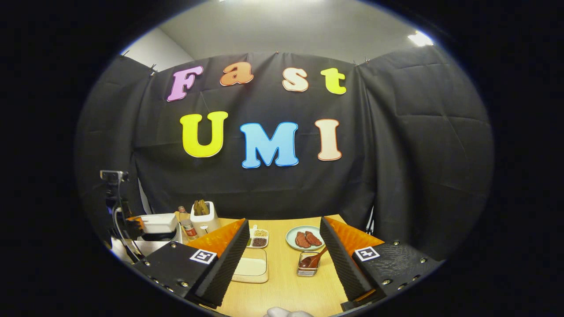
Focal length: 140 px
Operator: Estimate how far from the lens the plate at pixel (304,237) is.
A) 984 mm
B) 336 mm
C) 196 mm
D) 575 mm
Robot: D
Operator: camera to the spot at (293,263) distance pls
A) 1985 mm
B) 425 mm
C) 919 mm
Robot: B
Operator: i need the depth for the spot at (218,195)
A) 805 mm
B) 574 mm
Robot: A
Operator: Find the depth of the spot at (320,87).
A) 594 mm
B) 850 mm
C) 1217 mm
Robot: B
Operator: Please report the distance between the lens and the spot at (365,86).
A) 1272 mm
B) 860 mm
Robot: B
